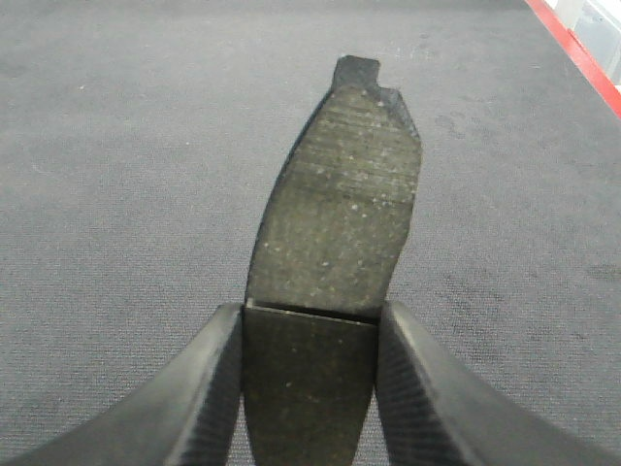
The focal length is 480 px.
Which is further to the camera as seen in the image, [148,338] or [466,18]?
[466,18]

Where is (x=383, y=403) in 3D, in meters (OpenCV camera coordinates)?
(0.016, 0.041, 0.106)

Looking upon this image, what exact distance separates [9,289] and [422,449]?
371 mm

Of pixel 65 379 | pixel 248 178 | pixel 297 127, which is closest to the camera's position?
pixel 65 379

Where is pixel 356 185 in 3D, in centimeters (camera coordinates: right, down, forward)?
(1.1, -0.7, 11.2)

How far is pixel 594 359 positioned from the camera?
1.045ft

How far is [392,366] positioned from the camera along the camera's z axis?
100 mm

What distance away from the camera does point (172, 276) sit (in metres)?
0.367

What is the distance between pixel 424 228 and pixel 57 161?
35.1 cm

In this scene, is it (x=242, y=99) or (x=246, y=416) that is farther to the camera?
(x=242, y=99)

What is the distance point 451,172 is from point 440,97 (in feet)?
0.456

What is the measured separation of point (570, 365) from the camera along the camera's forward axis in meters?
0.316

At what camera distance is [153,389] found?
0.080 metres

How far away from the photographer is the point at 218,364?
0.090 metres

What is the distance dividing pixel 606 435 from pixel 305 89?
0.438m

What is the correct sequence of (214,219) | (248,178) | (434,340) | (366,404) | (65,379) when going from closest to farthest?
(434,340), (366,404), (65,379), (214,219), (248,178)

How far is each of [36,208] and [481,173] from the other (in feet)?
1.326

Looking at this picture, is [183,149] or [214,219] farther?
[183,149]

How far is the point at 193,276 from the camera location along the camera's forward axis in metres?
0.367

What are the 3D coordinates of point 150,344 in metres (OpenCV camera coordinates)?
(-0.108, 0.086, 0.326)

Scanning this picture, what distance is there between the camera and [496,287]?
1.183 ft

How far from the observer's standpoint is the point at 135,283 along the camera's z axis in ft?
1.187

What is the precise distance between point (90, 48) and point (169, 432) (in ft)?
2.234
